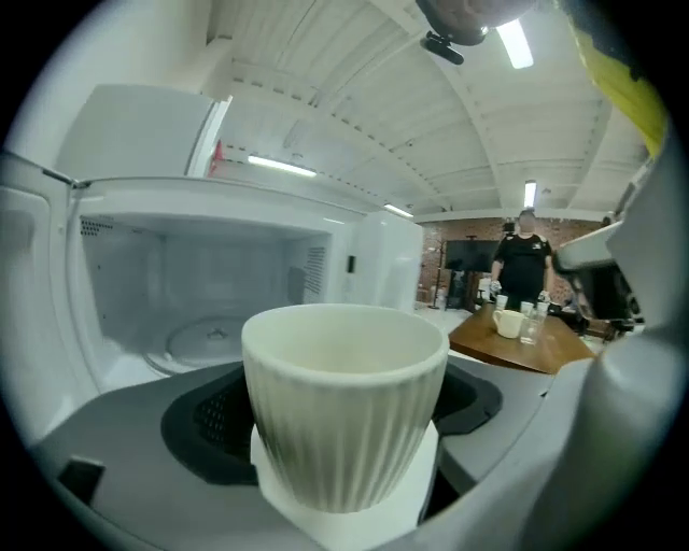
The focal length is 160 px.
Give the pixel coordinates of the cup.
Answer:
[345, 404]

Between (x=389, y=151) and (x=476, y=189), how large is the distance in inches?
78.31

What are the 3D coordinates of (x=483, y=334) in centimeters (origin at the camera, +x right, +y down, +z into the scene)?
(51.1, 21.5, 47.0)

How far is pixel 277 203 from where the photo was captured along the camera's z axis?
0.141 metres

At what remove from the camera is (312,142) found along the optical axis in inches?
90.10

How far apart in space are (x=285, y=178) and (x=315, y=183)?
29.30 inches

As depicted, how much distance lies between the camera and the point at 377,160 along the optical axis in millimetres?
2705

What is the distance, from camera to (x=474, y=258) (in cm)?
311.8

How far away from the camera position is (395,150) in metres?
2.288

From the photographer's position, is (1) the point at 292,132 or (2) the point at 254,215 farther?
(1) the point at 292,132

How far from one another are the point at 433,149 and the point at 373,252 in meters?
3.106

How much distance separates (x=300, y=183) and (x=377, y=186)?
6.247 feet

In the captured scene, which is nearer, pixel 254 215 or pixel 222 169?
pixel 254 215

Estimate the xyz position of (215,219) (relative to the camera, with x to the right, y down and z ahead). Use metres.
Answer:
(-0.112, -0.050, 0.116)

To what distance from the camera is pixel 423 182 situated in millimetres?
3102

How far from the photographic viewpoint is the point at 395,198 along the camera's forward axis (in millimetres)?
4393

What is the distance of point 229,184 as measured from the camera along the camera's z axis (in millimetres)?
112

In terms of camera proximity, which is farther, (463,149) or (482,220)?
(482,220)
